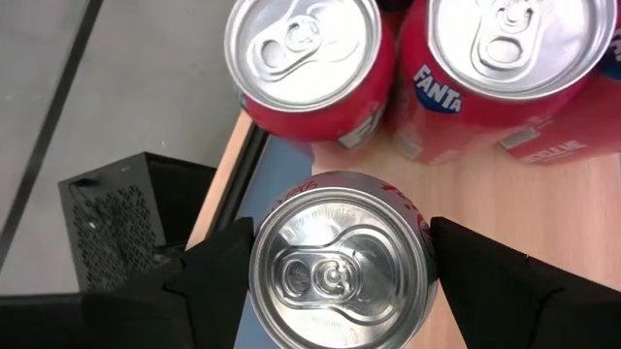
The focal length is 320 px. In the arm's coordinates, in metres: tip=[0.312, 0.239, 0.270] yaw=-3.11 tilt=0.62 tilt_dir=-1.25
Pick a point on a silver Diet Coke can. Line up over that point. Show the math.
Silver Diet Coke can: at (340, 257)
Where the gripper would land: (342, 232)
Gap right in the image: about 0.001 m
Gap up in the image: about -0.009 m
Image right, in the arm's axes = (cos(yaw), sin(yaw)) = (cos(-3.11), sin(-3.11)) = (-1.000, -0.032)
Image up, in the arm's axes = (-sin(yaw), cos(yaw)) = (0.032, -1.000)
Move = gap right * image right + gap up * image up = 0.001 * (-1.000, -0.032) + (-0.009) * (0.032, -1.000) = (-0.001, 0.009) m
New position = tip + move = (0.312, 0.239) + (-0.001, 0.009) = (0.311, 0.248) m
Distance to move = sqrt((-0.001)^2 + 0.009^2) = 0.009 m
Lined up before moving (within 0.02 m)? 0.009 < 0.02, so yes
